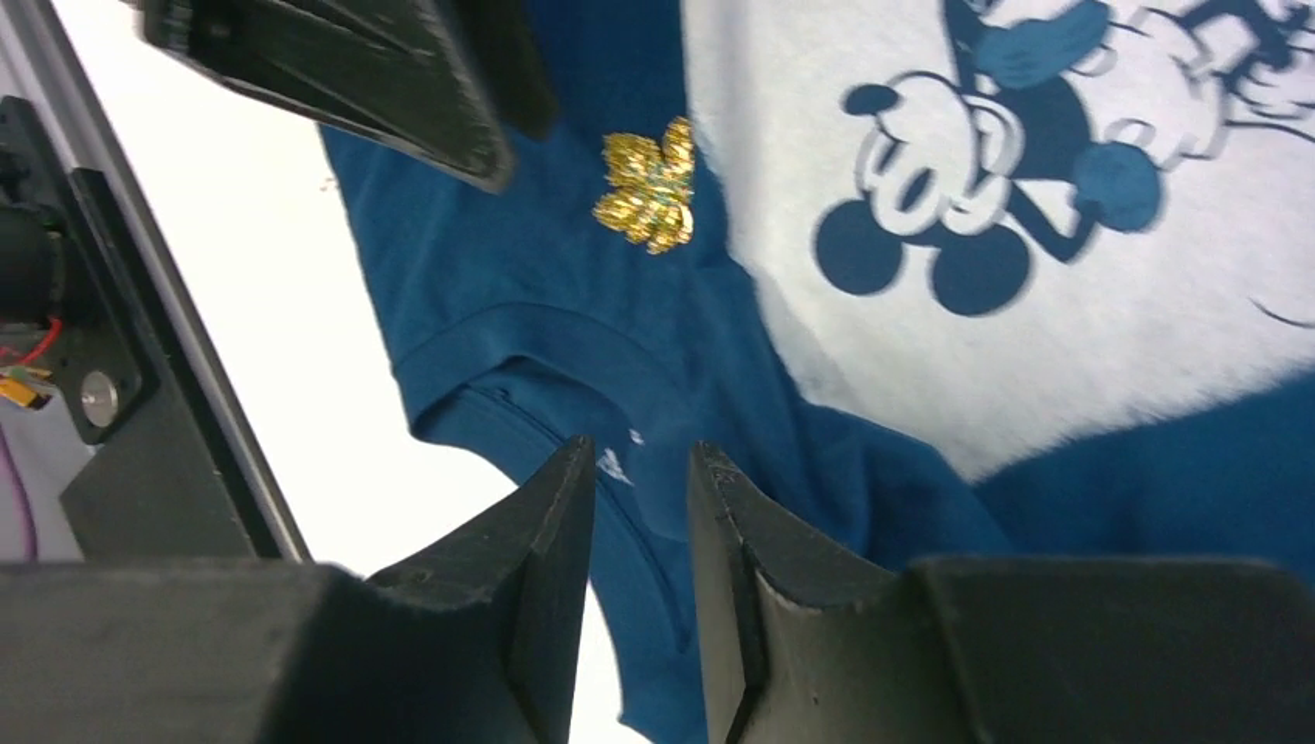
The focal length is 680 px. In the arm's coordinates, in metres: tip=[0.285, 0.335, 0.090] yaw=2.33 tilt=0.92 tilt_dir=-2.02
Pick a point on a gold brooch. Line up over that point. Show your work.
Gold brooch: at (641, 210)
Spot straight below the gripper: (726, 424)
Error right in the image ≈ -0.033 m
Error up in the image ≈ 0.070 m
Image right, in the arm's axes = (cos(yaw), sin(yaw)) = (cos(2.33), sin(2.33)) = (-0.688, 0.725)
Image up, in the arm's axes = (-sin(yaw), cos(yaw)) = (-0.725, -0.688)
Move = error right · image right + error up · image up = -0.033 · (-0.688, 0.725) + 0.070 · (-0.725, -0.688) = (-0.028, -0.072) m
Target = tip + move = (0.285, 0.335) + (-0.028, -0.072) = (0.257, 0.263) m
Length of the move = √((-0.028)² + (-0.072)²) = 0.077 m
Lined up already (within 0.02 m)? 0.077 ≥ 0.02, so no
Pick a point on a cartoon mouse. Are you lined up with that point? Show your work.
Cartoon mouse: at (1115, 101)
Spot straight below the gripper: (726, 424)
Error right in the image ≈ 0.100 m
Error up in the image ≈ 0.087 m
Image right, in the arm's axes = (cos(yaw), sin(yaw)) = (cos(2.33), sin(2.33)) = (-0.688, 0.725)
Image up, in the arm's axes = (-sin(yaw), cos(yaw)) = (-0.725, -0.688)
Move = error right · image right + error up · image up = 0.100 · (-0.688, 0.725) + 0.087 · (-0.725, -0.688) = (-0.132, 0.013) m
Target = tip + move = (0.285, 0.335) + (-0.132, 0.013) = (0.153, 0.348) m
Length of the move = √((-0.132)² + 0.013²) = 0.133 m
Lined up (within 0.02 m)? 0.133 ≥ 0.02, so no
